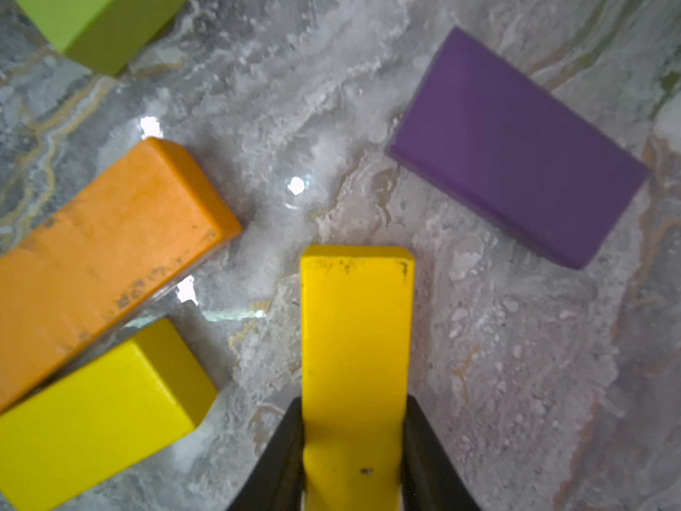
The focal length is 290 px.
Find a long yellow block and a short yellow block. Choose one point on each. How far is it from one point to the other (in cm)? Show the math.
Long yellow block: pixel (356, 327), depth ~ 7.6 cm
Short yellow block: pixel (87, 415), depth ~ 7.9 cm
Gap across the image ~ 7.8 cm
Depth gap = 7.9 - 7.6 = 0.3 cm
Straight-line distance = sqrt(gap across the image**2 + depth gap**2) = sqrt(7.8**2 + 0.3**2) = 7.8 cm
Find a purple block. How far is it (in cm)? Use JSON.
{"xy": [516, 146], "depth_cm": 7.0}
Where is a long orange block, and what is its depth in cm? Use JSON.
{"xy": [83, 265], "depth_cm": 7.2}
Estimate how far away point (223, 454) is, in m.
0.100
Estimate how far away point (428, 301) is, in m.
0.092
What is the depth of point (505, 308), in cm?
9.3
